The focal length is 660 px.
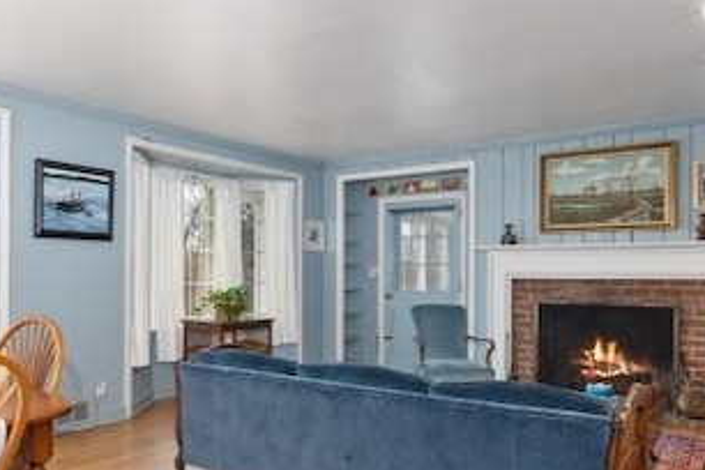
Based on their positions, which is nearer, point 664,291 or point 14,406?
point 14,406

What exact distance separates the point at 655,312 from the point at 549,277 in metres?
0.79

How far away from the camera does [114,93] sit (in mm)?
4155

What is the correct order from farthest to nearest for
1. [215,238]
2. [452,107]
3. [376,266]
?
[376,266] > [215,238] > [452,107]

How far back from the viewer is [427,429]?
8.07 feet

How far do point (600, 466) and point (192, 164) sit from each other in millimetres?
4398

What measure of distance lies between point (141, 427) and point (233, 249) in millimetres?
2079

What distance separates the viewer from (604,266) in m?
5.74

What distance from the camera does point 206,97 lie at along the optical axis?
436 centimetres

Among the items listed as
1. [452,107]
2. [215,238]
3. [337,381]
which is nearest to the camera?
[337,381]

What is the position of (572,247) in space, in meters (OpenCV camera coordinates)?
(1.73, 0.12, 5.83)

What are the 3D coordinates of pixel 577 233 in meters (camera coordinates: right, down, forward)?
(1.79, 0.01, 5.90)

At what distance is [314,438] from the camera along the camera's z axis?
2.70m

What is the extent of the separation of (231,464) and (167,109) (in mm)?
2691

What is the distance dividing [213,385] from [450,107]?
9.16 feet

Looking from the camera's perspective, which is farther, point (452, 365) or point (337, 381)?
point (452, 365)

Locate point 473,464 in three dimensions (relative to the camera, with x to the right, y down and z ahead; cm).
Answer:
(40, 81, 239)

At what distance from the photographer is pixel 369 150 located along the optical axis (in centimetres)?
647

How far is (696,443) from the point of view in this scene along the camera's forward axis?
4.70 meters

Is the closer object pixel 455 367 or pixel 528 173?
pixel 455 367

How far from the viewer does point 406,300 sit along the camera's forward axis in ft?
22.9

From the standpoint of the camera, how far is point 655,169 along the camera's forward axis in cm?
563

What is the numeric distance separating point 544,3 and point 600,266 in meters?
3.14
